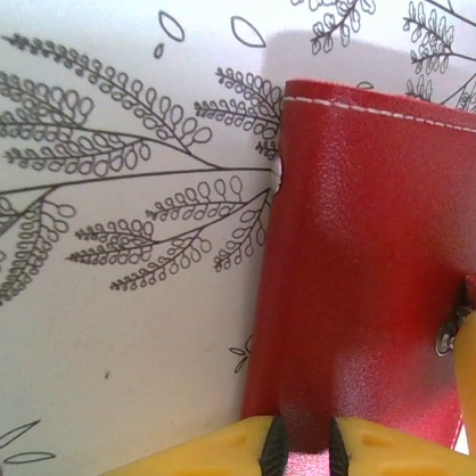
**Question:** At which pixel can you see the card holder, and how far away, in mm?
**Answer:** (385, 252), 90 mm

